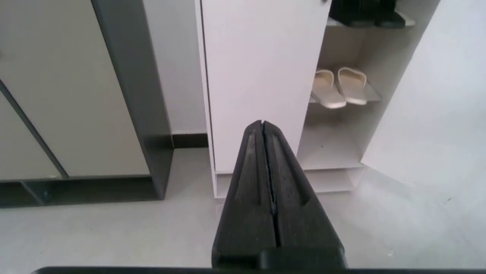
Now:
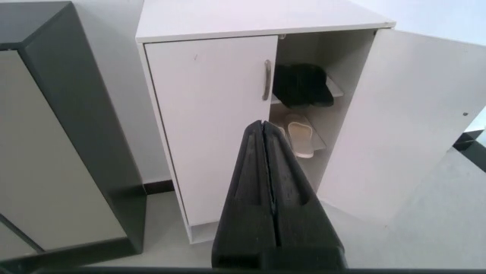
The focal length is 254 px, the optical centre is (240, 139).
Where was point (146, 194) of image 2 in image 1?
[174, 147]
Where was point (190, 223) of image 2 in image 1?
[218, 171]
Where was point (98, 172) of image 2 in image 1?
[128, 83]
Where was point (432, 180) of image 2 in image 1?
out of view
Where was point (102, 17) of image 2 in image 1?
out of view
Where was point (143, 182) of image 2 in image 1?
[171, 132]
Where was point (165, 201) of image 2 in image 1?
[193, 157]
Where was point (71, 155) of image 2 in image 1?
[102, 50]
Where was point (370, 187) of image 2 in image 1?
[436, 144]
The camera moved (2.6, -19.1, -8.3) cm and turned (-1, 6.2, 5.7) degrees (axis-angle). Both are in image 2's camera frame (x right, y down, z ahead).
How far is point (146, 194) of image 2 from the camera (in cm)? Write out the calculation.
Match in image 1: (174, 147)
Lens distortion: small
Corrected for the turn = (174, 147) rotated by (1, -6.2, -5.7) degrees = (145, 151)
Parallax in y = 151 - 194 = -43 px
Pixels from centre = 151 - 139 = 12 px
Depth = (focal length × move down - pixels from centre × move ahead) / parallax = (254 × (-19.1) - 12 × (-8.3)) / (-43) = (-4851.4 - (-99.6)) / (-43) = -4751.8 / (-43) = 110.5 cm
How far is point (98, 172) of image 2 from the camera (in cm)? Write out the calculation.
Match in image 1: (128, 83)
Lens distortion: small
Corrected for the turn = (128, 83) rotated by (1, -6.2, -5.7) degrees = (87, 89)
Parallax in y = 89 - 172 = -83 px
Pixels from centre = 89 - 139 = -50 px
Depth = (focal length × move down - pixels from centre × move ahead) / parallax = (254 × (-19.1) - (-50) × (-8.3)) / (-83) = (-4851.4 - 415) / (-83) = -5266.4 / (-83) = 63.5 cm
